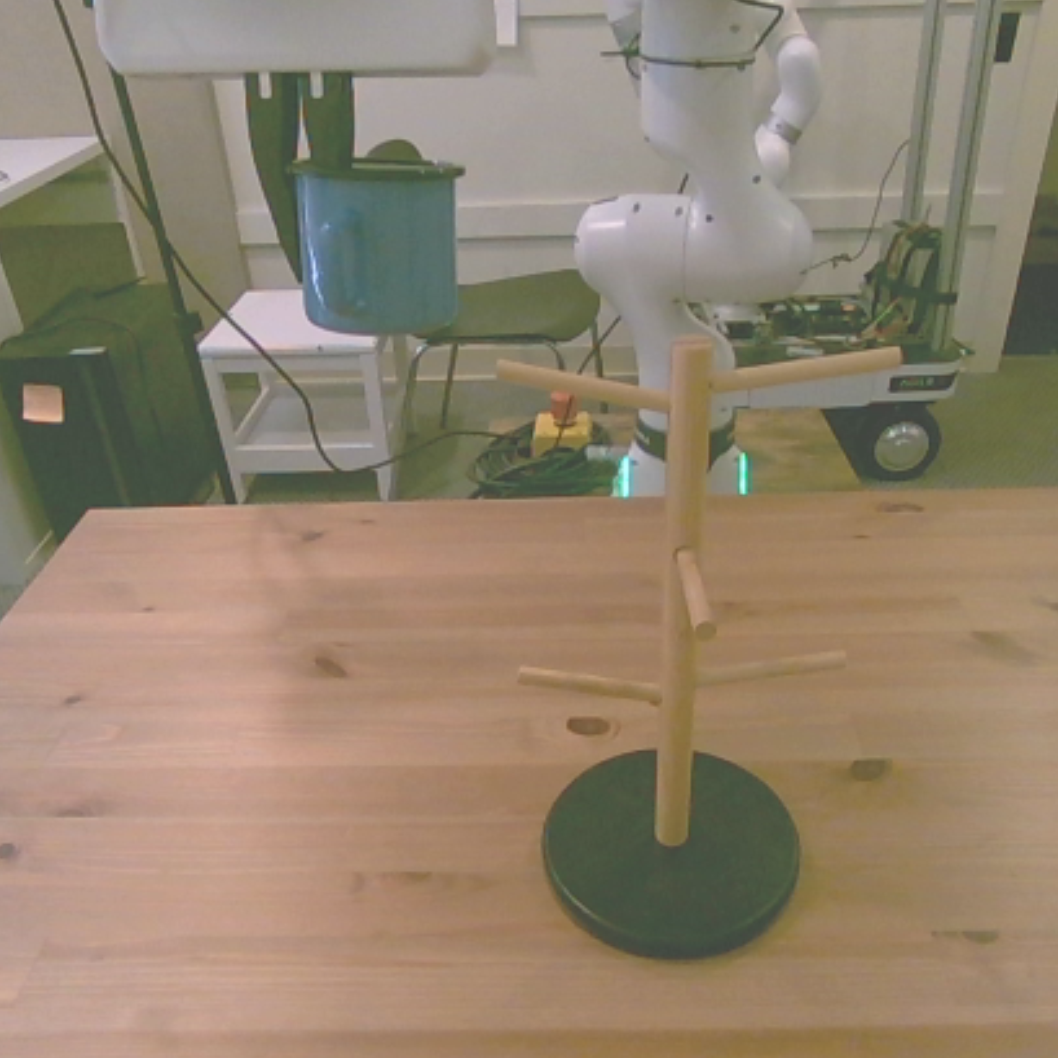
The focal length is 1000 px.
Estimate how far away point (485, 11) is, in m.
0.47
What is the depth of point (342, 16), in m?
0.47
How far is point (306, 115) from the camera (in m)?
0.50
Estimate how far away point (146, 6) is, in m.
0.49
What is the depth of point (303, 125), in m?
0.50
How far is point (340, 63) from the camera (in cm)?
48.0
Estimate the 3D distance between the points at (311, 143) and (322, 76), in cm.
3.1
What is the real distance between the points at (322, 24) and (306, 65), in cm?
2.0
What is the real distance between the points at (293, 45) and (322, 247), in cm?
9.4
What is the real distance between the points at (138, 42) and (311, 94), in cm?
9.1
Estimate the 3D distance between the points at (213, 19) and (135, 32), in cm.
4.3
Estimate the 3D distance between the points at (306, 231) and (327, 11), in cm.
10.1
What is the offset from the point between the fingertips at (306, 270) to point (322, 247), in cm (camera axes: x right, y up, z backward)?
1.0, 1.0, 0.7
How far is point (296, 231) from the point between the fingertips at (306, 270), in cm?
2.1
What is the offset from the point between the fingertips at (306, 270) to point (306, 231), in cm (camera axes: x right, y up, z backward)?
0.4, 1.5, 1.8
